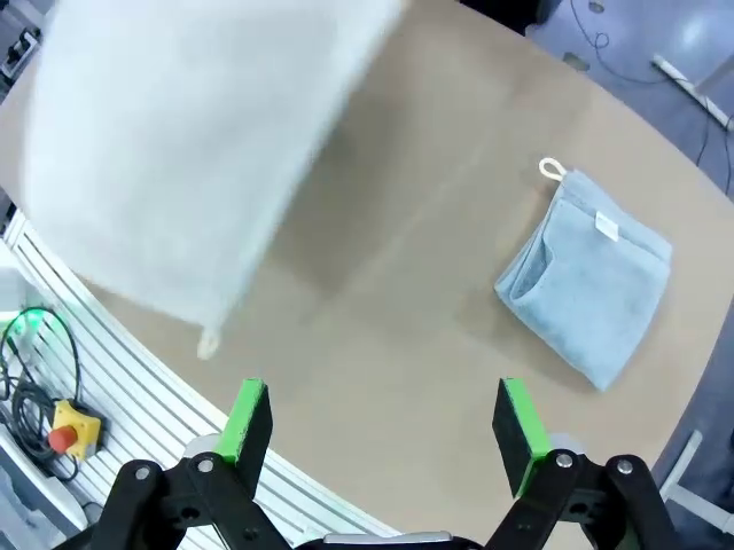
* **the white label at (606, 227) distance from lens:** 409 mm.
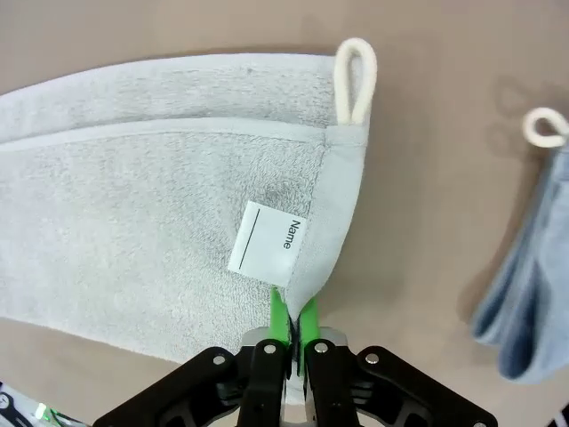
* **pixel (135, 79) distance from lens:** 143 mm.
